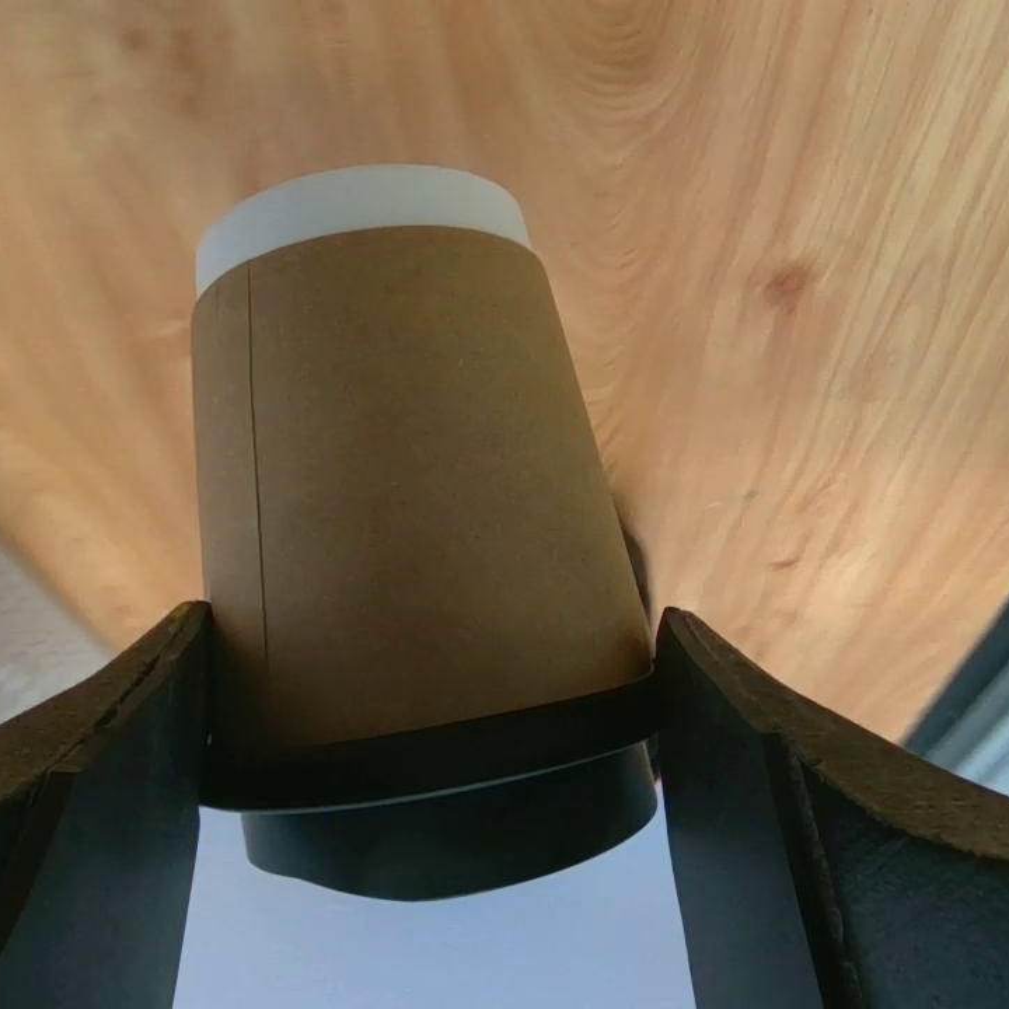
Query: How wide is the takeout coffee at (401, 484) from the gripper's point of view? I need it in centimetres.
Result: roughly 6.3 centimetres
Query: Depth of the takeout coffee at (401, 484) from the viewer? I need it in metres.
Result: The camera is 0.122 metres from the takeout coffee at (401, 484).
